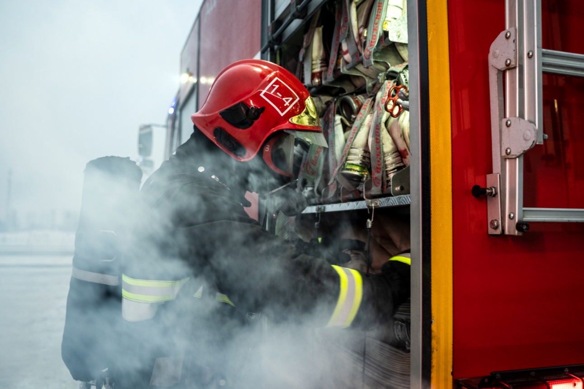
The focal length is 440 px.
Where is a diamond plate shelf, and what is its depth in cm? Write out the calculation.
Position in the image: (361, 205)
Opposite edges: (302, 212), (409, 199)
Span in the image = √((409 - 302)² + (212 - 199)²) = 108 px
Physical span ≈ 29.6 cm
Depth = focal length × physical span / span in the image = 440 × 29.6 / 108 = 120.6 cm
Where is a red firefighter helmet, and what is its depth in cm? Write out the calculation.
Position in the image: (259, 113)
Opposite edges: (206, 97), (323, 136)
Span in the image = √((323 - 206)² + (136 - 97)²) = 123 px
Physical span ≈ 35.3 cm
Depth = focal length × physical span / span in the image = 440 × 35.3 / 123 = 126.3 cm
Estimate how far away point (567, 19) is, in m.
0.88
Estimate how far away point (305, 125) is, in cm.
127.4
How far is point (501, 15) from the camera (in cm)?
84.3
